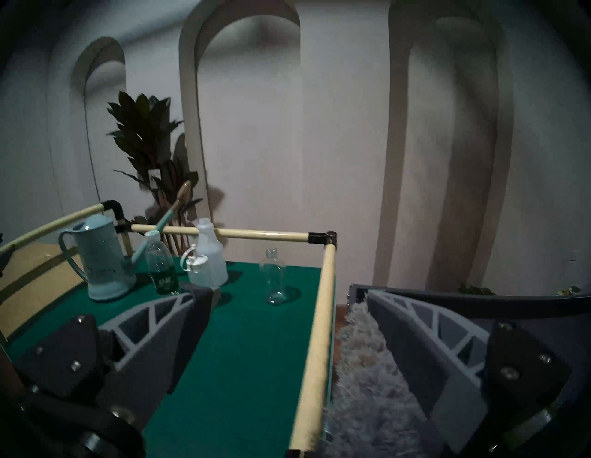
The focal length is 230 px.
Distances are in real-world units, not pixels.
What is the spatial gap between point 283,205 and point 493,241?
1.48 metres

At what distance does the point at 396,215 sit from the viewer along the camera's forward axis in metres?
1.58

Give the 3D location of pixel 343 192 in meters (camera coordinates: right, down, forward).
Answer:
(0.325, -0.227, 1.406)

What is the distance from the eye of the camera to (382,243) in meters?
1.66

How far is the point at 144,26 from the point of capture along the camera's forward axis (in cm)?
121.7

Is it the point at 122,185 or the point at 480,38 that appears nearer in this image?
the point at 480,38

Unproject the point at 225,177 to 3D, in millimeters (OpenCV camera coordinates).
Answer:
(-518, -394, 1712)

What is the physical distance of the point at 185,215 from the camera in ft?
5.46

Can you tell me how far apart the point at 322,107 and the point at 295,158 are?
39.4 centimetres

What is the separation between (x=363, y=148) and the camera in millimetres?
1292

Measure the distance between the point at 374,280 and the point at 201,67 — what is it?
2.08 metres

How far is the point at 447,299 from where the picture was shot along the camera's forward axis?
0.39 meters

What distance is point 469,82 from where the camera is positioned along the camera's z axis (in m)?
1.19

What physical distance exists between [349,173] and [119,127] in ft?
4.62

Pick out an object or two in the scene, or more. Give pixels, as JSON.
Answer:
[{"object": "grey fluffy duster", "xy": [362, 367]}]

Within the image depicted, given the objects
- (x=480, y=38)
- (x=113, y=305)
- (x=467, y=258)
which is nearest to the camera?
(x=113, y=305)

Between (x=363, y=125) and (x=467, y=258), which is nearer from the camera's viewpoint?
(x=363, y=125)

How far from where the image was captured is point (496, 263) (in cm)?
128.6
